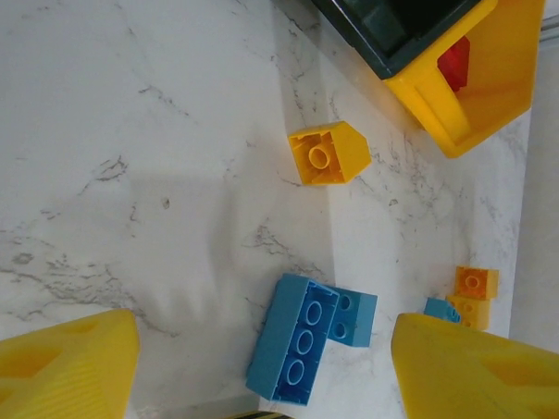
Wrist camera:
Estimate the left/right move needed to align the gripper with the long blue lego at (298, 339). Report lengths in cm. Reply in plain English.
Compared with the fingertips, the long blue lego at (298, 339) sits off to the side by 1.7 cm to the right.

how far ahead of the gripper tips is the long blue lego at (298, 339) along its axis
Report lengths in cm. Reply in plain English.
Along the tool axis, the long blue lego at (298, 339) sits beyond the tool tip by 6.5 cm.

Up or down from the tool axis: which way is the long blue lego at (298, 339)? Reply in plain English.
In the gripper frame, pointing straight at the long blue lego at (298, 339) requires the gripper to move down.

